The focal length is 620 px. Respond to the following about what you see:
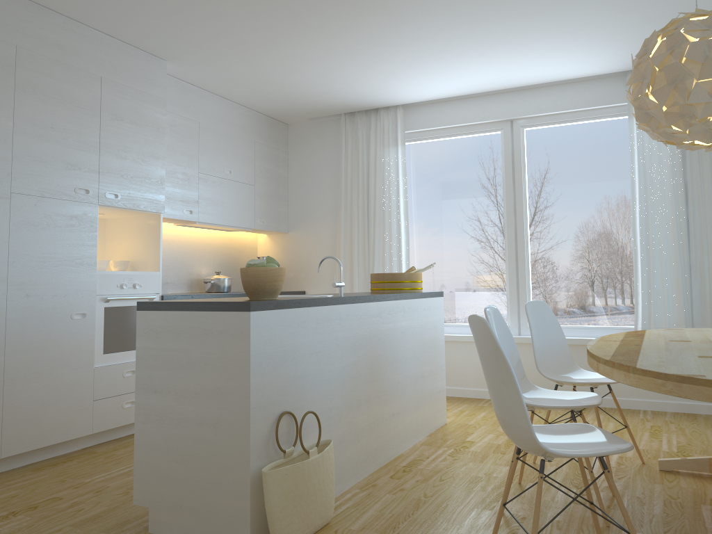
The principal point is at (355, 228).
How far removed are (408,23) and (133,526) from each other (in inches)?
127

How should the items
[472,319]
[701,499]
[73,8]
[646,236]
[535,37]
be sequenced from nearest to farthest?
1. [472,319]
2. [701,499]
3. [73,8]
4. [535,37]
5. [646,236]

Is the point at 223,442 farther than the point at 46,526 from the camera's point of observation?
No

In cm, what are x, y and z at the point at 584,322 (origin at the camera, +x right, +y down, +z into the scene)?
(191, 79, 515)

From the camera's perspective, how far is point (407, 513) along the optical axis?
2.72 m

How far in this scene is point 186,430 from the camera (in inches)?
98.3

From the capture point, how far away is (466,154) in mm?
5717

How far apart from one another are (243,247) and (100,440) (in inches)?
105

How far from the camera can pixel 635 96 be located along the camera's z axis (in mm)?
2775

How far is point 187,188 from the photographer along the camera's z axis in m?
5.05

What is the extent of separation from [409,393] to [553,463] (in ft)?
3.00

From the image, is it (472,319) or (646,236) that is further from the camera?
(646,236)

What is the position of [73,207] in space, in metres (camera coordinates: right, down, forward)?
(-1.75, -0.13, 3.82)

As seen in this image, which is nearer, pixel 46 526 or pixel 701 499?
pixel 46 526

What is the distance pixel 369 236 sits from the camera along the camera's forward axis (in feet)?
19.3

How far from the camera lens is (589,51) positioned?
179 inches

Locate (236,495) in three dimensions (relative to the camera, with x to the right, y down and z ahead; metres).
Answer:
(-0.46, 1.03, 2.37)

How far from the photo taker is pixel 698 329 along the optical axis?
350 centimetres

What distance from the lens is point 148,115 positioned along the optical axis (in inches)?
174

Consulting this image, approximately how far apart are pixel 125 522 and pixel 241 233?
3868 millimetres

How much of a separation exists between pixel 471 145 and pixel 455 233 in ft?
2.73

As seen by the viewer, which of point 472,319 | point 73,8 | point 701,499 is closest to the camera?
point 472,319

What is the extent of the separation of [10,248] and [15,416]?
933mm
